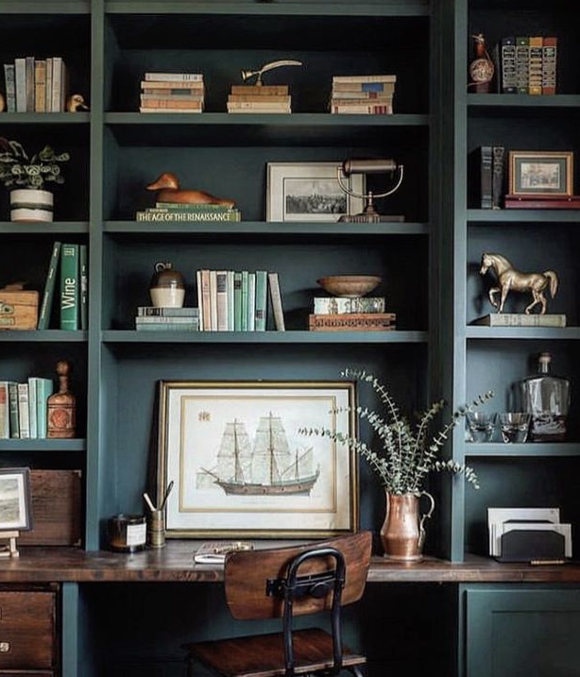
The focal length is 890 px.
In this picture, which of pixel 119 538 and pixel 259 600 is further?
pixel 119 538

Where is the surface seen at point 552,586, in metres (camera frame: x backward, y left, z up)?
(-2.82, -0.84, -0.79)

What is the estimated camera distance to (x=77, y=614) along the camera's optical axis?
2.82m

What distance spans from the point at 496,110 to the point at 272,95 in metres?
0.80

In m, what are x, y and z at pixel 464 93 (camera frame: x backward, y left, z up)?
(-3.02, -0.59, 0.82)

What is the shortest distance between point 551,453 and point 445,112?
1232 millimetres

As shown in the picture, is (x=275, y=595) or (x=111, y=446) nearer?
(x=275, y=595)

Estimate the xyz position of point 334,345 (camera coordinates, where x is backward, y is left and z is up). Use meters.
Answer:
(-3.41, -0.17, -0.03)

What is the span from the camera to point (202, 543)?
3.23 m

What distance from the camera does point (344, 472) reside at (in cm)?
334

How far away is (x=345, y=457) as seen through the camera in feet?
11.0

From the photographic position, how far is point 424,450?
3057mm

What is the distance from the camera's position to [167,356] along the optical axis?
134 inches

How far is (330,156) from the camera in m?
3.44

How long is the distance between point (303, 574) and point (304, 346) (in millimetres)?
1103

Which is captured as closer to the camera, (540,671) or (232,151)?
(540,671)

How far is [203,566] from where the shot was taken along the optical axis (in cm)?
280

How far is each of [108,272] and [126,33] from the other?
894 mm

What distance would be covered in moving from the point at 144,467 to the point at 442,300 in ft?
4.23

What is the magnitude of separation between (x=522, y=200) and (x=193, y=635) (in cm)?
202

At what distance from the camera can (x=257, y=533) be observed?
330 cm
